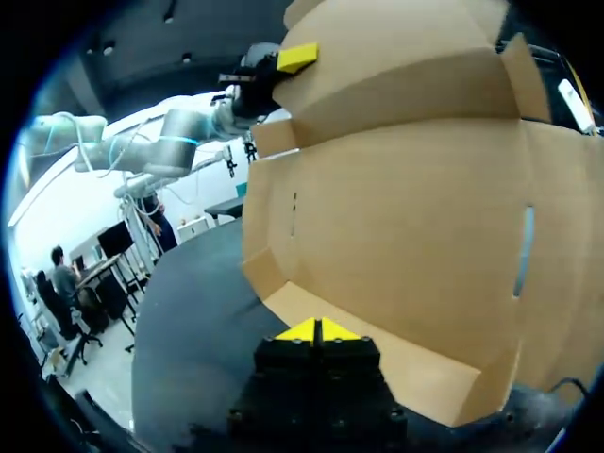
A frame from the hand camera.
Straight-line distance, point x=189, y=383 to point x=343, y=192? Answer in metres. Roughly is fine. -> around 0.19 metres
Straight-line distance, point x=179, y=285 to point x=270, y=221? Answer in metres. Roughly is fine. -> around 0.19 metres
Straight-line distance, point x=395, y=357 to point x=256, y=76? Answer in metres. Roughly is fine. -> around 0.30 metres
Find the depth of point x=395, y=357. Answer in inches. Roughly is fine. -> around 4 inches
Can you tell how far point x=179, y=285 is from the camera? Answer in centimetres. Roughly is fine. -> around 26 centimetres
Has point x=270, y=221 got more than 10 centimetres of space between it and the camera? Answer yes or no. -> yes
